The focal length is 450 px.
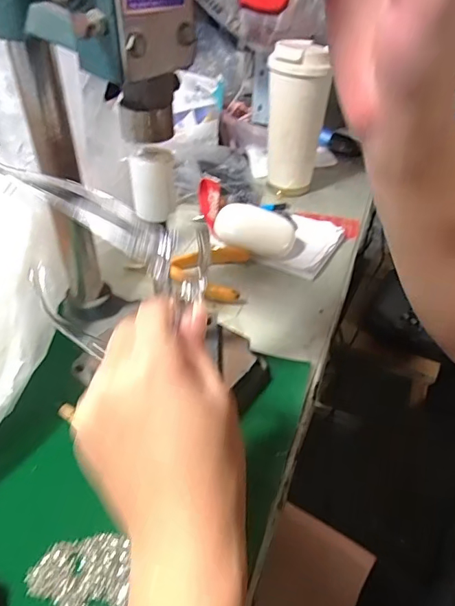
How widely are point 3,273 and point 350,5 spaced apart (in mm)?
302

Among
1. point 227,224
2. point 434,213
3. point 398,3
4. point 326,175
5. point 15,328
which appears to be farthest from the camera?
point 326,175

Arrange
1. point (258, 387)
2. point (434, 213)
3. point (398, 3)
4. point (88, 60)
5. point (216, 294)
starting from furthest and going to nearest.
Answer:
point (216, 294)
point (258, 387)
point (434, 213)
point (88, 60)
point (398, 3)

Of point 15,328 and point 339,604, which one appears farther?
point 339,604

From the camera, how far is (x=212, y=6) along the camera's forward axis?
2.085 feet

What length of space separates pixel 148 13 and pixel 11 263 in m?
0.226

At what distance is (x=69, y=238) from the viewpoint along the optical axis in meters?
0.381

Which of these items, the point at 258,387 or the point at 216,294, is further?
the point at 216,294

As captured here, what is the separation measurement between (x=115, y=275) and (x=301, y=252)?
226 millimetres

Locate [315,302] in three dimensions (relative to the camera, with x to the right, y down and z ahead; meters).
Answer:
(0.097, 0.000, 0.497)

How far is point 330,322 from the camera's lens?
1.551 feet

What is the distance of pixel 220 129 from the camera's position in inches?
28.58

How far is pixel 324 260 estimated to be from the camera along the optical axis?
21.05 inches

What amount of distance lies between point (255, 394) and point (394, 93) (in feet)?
0.857

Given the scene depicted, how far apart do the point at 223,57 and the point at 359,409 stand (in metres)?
0.819

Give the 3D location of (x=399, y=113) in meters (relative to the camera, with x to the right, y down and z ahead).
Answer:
(0.087, -0.096, 0.227)

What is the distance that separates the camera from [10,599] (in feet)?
0.906

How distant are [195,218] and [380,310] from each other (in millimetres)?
480

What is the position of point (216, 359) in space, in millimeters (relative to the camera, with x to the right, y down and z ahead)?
(-9, 47, 374)

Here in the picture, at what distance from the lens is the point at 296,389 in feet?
1.313

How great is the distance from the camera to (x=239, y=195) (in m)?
0.627

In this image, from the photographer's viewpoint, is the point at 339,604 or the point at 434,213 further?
the point at 339,604

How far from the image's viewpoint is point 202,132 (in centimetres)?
68.9
